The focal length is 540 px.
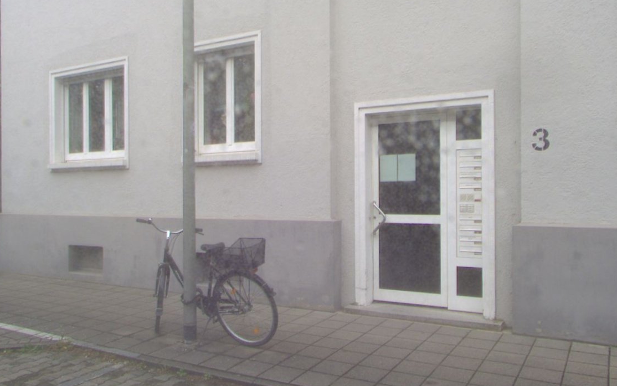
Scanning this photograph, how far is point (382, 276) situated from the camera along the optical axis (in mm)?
6403

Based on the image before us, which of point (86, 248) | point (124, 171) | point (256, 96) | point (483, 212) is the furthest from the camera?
point (86, 248)

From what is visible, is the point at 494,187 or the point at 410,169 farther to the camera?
the point at 410,169

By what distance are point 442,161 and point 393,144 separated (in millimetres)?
602

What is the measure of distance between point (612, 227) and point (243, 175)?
13.5 feet

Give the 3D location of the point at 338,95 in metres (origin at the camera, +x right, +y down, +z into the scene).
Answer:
(0.35, -1.11, 6.50)

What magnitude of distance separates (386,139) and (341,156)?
1.82 ft

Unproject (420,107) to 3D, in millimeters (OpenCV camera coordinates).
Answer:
(1225, -901, 6027)

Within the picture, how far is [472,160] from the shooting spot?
19.6 feet

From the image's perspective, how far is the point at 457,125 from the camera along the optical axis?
19.6 ft

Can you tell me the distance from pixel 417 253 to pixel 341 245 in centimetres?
88

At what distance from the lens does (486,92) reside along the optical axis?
5680 millimetres

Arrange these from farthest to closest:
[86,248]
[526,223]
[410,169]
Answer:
[86,248] > [410,169] > [526,223]

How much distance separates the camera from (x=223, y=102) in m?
7.87

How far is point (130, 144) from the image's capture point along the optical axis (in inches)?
316

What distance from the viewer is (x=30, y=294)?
7408mm

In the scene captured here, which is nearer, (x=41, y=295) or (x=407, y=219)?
(x=407, y=219)

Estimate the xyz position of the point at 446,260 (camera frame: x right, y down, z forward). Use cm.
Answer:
(152, 71, 606)

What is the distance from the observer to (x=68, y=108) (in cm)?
899

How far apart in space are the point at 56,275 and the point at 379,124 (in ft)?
19.0

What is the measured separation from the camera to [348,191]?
6.45 m

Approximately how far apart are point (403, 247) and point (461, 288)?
2.45ft

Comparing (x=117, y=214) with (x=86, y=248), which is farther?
(x=86, y=248)
